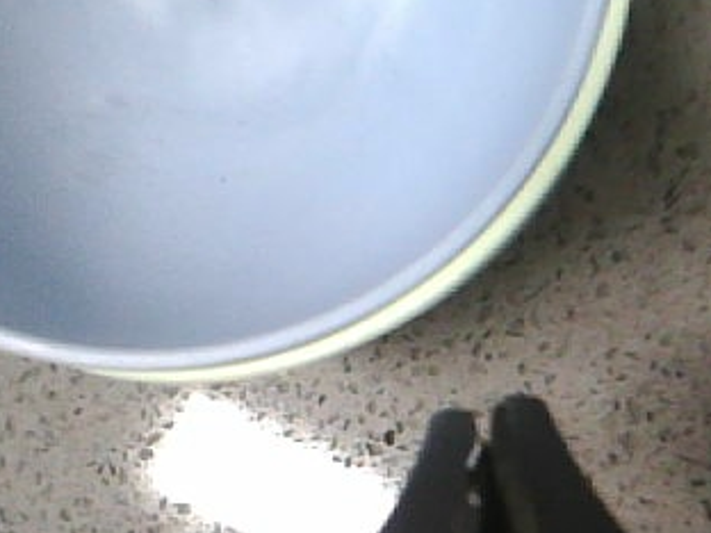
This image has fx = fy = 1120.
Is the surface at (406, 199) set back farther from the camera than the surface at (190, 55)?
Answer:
no
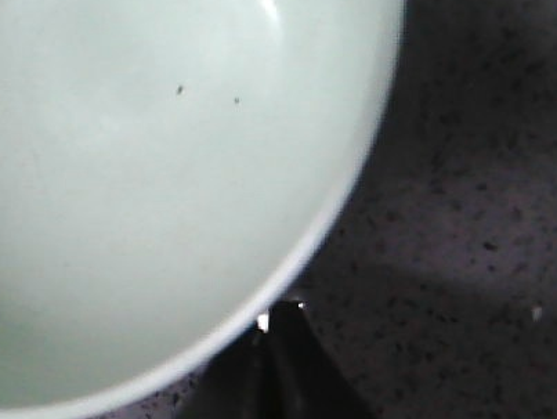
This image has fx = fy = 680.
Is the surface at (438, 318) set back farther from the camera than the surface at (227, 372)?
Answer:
yes
